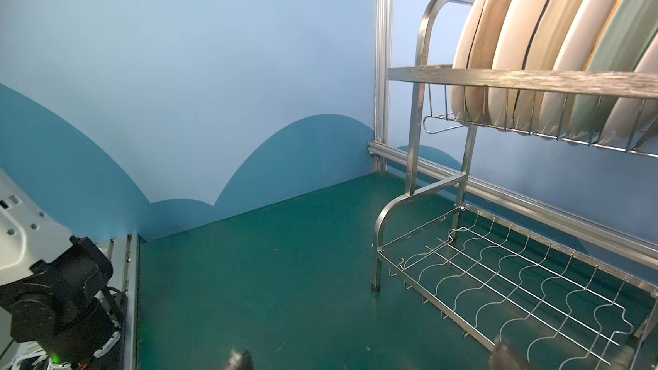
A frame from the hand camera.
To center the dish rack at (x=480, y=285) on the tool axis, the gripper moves 21.1 centimeters right and 22.9 centimeters down.
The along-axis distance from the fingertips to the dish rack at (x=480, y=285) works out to 31.2 centimeters.
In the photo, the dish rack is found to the right of the gripper.
